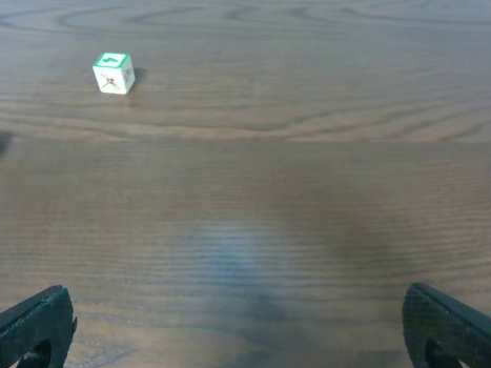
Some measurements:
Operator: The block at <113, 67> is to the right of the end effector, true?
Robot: No.
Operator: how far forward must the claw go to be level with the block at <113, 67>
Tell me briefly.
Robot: About 28 centimeters, forward only.
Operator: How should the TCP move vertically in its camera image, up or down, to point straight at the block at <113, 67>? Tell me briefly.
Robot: It has to go up to point at the block at <113, 67>.
